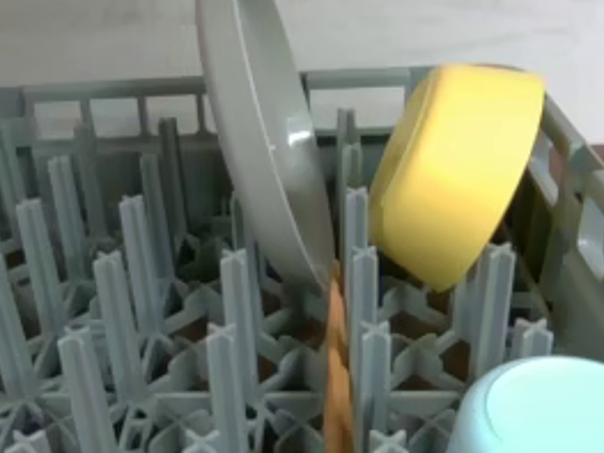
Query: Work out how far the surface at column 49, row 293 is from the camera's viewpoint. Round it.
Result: 37 centimeters
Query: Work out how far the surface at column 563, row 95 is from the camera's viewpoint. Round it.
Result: 61 centimeters
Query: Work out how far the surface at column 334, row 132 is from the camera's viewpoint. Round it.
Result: 50 centimeters
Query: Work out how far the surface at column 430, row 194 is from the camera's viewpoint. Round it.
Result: 34 centimeters
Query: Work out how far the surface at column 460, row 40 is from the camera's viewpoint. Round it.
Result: 59 centimeters
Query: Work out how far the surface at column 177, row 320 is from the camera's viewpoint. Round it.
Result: 40 centimeters
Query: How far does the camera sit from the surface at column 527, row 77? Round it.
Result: 36 centimeters
